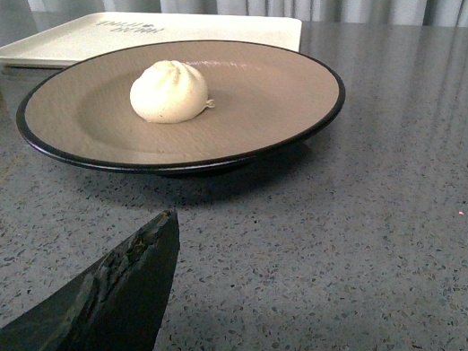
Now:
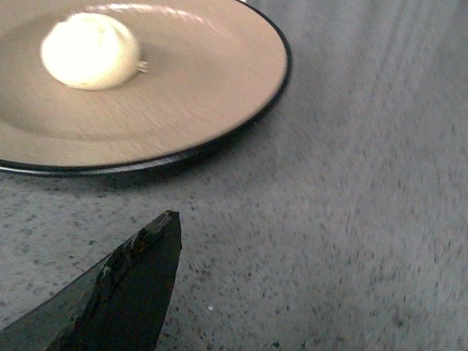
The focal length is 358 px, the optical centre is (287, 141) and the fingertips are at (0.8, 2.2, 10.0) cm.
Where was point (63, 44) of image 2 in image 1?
[147, 82]
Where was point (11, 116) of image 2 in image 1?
[102, 138]
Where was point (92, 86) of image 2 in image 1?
[168, 119]
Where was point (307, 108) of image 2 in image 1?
[362, 139]
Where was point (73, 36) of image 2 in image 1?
[155, 75]
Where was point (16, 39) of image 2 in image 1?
[109, 88]
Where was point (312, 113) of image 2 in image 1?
[367, 144]
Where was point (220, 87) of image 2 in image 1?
[277, 116]
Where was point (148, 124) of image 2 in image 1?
[214, 145]
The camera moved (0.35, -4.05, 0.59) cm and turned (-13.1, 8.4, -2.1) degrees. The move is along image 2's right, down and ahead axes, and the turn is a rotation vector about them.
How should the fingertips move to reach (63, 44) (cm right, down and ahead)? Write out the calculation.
Same point in image 1: (147, 82)
Lens distortion: small
Without the rotation = (147, 82) rotated by (13.1, -8.4, 2.1) degrees = (73, -22)
Parallax in y = -22 - 44 = -66 px
Pixels from centre = -22 - 141 = -163 px
Depth = (focal length * move down - pixels from centre * move ahead) / parallax = (358 * (-4.05) - (-163) * 0.59) / (-66) = (-1449.9 - (-96.17)) / (-66) = -1353.73 / (-66) = 20.5 cm
Right of the camera: about -13.0 cm
Down from the camera: about -5.6 cm
From the fingertips = (right, down, depth) - fingertips = (-13.0, -5.6, 20.5) - (0.8, 2.2, 10.0) = (-13.8, -7.8, 10.5) cm
Would closing now pinch that exact spot? no
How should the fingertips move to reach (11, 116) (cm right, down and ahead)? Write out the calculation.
Same point in image 1: (102, 138)
Lens distortion: small
Without the rotation = (102, 138) rotated by (13.1, -8.4, 2.1) degrees = (23, 41)
Parallax in y = 41 - 116 = -75 px
Pixels from centre = 41 - 141 = -100 px
Depth = (focal length * move down - pixels from centre * move ahead) / parallax = (358 * (-4.05) - (-100) * 0.59) / (-75) = (-1449.9 - (-59)) / (-75) = -1390.9 / (-75) = 18.5 cm
Right of the camera: about -14.5 cm
Down from the camera: about -1.3 cm
From the fingertips = (right, down, depth) - fingertips = (-14.5, -1.3, 18.5) - (0.8, 2.2, 10.0) = (-15.3, -3.5, 8.5) cm
Would closing now pinch that exact spot? no
